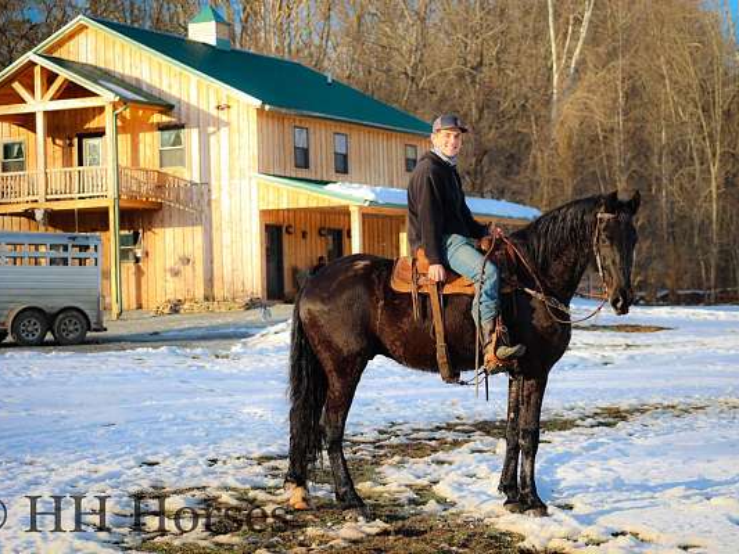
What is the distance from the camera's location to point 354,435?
433 inches

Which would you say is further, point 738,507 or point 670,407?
point 670,407

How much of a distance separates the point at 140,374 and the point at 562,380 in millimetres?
6359

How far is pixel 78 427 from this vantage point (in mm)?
11522

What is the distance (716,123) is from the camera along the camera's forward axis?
159 feet

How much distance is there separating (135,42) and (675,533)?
31546mm

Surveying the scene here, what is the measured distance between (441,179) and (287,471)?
2.57m

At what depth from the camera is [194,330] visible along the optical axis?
27167 mm

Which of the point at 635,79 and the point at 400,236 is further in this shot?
the point at 635,79

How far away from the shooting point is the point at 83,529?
23.3 ft

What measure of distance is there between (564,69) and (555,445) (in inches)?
1775

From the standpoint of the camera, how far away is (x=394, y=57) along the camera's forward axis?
54.6 meters

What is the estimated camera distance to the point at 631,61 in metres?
51.5

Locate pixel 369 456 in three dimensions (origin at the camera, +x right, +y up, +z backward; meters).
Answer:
(0.00, -1.61, -9.81)

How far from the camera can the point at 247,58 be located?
40670 mm

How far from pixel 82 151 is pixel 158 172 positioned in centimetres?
410

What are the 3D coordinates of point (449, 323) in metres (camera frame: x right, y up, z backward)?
(0.59, -0.34, -8.05)

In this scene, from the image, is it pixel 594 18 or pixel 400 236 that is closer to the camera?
pixel 400 236

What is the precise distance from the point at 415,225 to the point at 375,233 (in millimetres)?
30971

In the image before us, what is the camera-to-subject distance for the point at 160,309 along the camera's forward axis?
33.8m

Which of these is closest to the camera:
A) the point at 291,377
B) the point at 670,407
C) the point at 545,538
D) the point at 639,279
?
the point at 545,538

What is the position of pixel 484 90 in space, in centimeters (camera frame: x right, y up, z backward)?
(570, 923, -5410)

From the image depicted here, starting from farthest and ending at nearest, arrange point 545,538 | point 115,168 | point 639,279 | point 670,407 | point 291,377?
point 639,279 → point 115,168 → point 670,407 → point 291,377 → point 545,538
